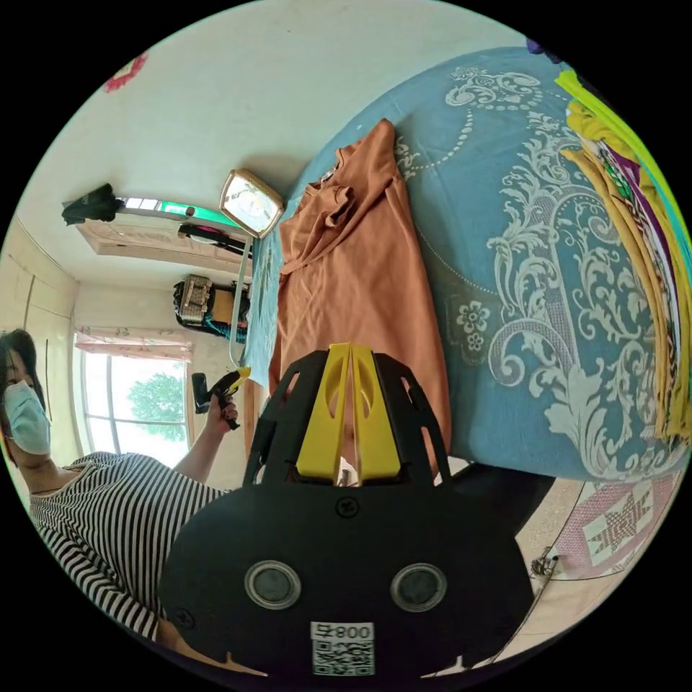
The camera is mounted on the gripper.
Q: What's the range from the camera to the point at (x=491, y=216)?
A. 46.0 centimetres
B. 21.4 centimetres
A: B.
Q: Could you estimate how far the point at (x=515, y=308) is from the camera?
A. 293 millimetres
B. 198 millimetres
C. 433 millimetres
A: B.
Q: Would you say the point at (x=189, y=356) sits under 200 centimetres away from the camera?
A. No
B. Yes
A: A.
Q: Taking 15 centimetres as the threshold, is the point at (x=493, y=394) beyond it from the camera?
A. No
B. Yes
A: B.
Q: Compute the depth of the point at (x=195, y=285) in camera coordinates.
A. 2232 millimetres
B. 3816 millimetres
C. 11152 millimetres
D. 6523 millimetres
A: A.
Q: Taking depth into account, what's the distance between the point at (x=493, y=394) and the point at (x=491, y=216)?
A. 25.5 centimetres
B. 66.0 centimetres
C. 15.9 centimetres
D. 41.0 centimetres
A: A.
